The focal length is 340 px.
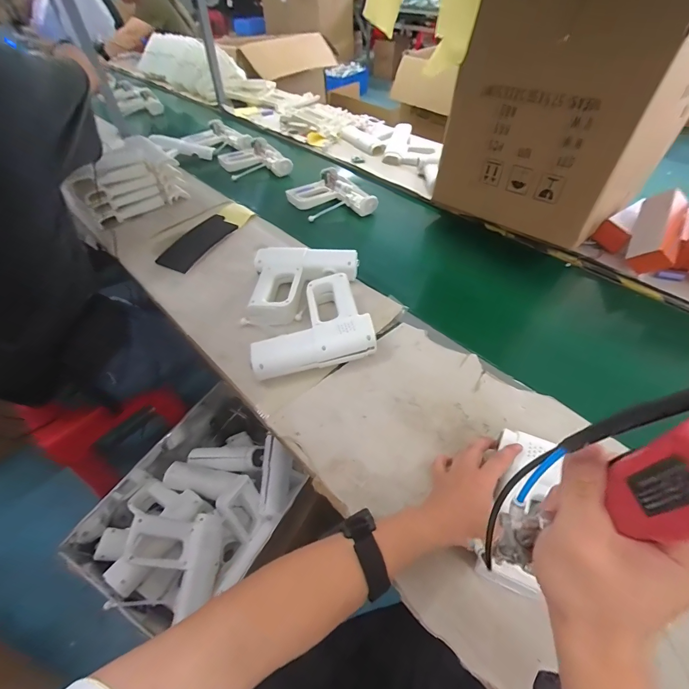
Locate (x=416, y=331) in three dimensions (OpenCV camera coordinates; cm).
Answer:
(13.5, -2.4, 64.1)

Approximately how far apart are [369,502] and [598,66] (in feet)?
2.592

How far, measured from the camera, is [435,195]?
0.887 m

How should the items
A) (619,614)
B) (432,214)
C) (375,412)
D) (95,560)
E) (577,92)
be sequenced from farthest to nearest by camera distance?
(432,214)
(95,560)
(577,92)
(375,412)
(619,614)

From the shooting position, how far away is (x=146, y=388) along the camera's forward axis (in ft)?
2.852

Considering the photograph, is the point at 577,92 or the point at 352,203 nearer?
the point at 577,92

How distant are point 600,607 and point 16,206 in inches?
35.81

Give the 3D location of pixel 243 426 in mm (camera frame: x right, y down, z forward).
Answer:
(-337, 272, 1135)

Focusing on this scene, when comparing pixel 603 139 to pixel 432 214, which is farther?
pixel 432 214

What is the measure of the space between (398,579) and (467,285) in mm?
850

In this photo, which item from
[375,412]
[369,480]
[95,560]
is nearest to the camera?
[369,480]

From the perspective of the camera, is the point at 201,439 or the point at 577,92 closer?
the point at 577,92

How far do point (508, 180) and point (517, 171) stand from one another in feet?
0.079

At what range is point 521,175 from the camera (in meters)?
0.722

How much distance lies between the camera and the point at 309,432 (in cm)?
52.1

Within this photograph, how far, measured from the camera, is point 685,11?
48.4 centimetres

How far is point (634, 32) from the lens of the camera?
52.8 cm

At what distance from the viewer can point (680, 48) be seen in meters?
0.509

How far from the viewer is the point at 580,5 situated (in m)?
0.546

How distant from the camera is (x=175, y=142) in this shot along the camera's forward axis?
1.239 m

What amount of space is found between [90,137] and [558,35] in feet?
3.044

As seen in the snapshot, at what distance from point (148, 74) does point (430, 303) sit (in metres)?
2.292

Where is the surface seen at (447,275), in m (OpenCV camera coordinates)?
(0.317, -0.212, 1.047)
